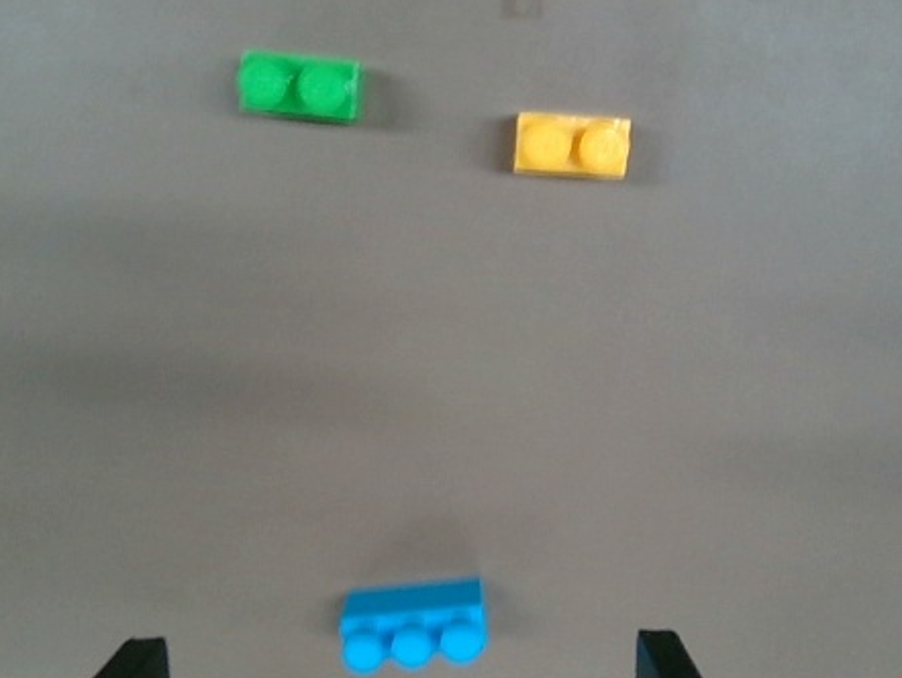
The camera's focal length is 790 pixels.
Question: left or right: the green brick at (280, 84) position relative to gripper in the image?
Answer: left

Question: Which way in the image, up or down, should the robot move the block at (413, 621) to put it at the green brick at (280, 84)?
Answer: up

